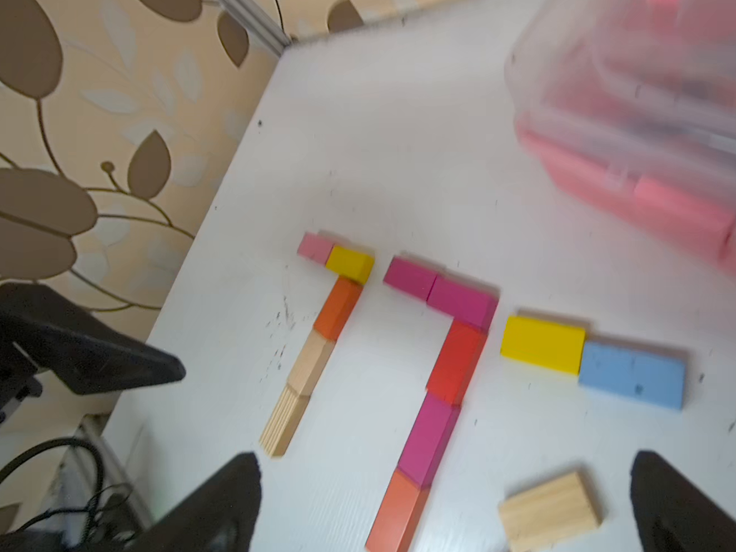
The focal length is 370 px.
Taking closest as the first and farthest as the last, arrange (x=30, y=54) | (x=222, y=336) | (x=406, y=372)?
(x=406, y=372)
(x=222, y=336)
(x=30, y=54)

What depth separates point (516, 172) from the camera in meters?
0.333

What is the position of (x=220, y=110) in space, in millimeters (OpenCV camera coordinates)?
(-285, -311, 813)

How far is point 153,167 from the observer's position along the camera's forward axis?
756mm

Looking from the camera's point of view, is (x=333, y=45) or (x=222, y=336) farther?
(x=333, y=45)

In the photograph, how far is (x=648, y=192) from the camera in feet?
0.555

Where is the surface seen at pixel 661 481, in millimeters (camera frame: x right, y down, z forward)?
(68, 45, 77)

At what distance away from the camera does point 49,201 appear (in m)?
0.677

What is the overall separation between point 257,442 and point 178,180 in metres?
0.539

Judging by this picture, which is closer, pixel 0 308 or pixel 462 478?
pixel 0 308

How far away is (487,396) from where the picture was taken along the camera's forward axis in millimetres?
287

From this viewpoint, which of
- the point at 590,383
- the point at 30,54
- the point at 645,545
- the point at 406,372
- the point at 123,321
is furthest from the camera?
the point at 123,321

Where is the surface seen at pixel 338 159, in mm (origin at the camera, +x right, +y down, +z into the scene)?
(-35, -151, 530)

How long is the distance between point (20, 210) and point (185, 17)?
40.1 centimetres

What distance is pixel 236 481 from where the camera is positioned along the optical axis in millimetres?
95

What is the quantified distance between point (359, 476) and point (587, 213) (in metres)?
0.289

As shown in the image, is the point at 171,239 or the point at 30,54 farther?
the point at 171,239

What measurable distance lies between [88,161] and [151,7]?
267mm

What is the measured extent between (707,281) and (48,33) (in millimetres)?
873

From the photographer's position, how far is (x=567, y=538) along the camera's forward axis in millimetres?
219

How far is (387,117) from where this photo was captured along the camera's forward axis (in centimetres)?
49.1

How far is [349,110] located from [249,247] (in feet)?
0.775

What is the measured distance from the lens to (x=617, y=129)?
0.160m
